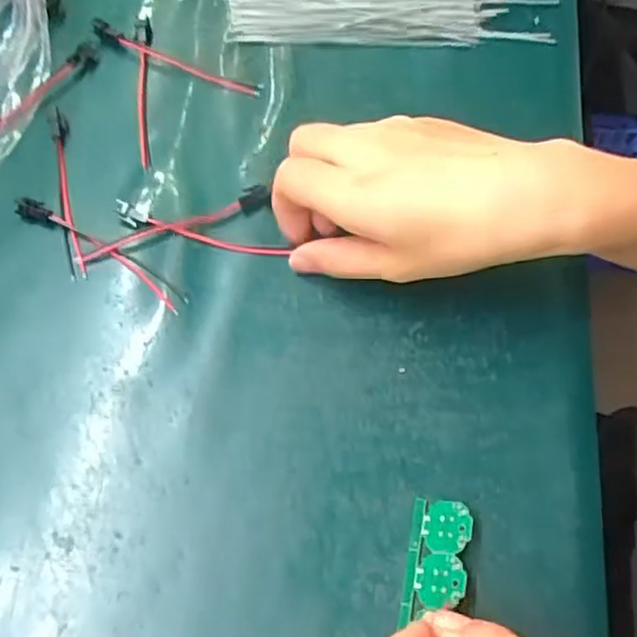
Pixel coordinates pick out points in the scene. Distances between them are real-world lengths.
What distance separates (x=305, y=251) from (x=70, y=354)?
0.121 metres

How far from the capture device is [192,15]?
0.408 meters

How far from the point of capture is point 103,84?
1.294 feet

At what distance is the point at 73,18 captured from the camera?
401 millimetres

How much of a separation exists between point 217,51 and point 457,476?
0.910 feet

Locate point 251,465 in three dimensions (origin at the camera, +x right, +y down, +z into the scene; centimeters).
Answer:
(-3.0, 6.6, 29.7)

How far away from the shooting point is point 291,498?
0.951 feet

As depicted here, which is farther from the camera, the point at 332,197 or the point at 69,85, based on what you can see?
the point at 69,85

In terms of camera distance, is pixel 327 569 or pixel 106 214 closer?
pixel 327 569

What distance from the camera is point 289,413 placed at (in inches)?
12.09

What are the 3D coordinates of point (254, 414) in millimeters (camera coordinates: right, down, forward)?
(-29, 45, 308)

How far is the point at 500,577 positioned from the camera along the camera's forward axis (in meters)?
0.274

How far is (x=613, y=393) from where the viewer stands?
1.017 metres

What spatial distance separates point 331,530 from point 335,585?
0.022 m

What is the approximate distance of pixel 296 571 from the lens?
278 mm

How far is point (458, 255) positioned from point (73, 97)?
23.9 cm

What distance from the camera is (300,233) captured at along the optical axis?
32.9cm

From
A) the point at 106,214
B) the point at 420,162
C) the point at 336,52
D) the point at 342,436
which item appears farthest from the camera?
the point at 336,52

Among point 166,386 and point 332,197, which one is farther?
point 166,386

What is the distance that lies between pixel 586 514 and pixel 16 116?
349 mm

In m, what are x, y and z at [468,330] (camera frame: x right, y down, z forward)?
(0.073, 0.006, 0.318)

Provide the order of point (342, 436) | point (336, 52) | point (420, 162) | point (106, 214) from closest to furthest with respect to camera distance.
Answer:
point (420, 162) → point (342, 436) → point (106, 214) → point (336, 52)

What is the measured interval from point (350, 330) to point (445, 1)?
0.216 meters
